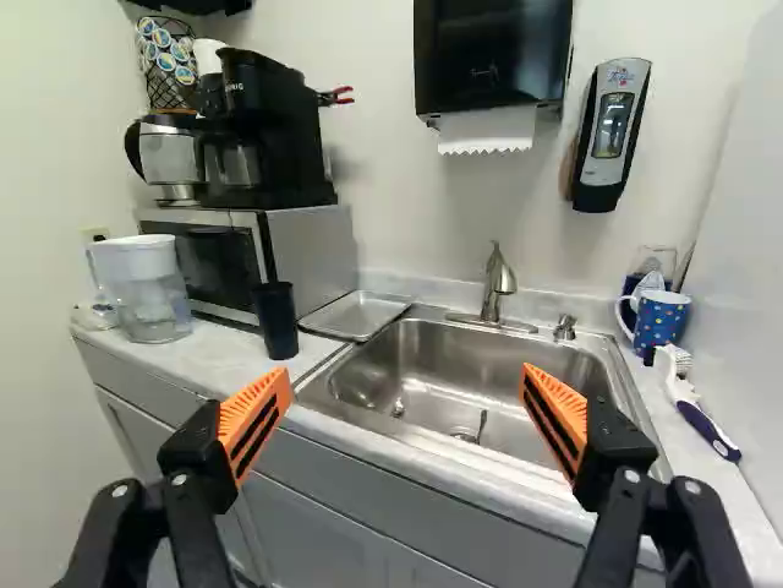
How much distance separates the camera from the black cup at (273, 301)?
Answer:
62.3cm
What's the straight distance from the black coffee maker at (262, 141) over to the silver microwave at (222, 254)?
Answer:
31.1cm
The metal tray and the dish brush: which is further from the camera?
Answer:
The metal tray
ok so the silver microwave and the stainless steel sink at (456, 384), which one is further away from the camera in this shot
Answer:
The stainless steel sink
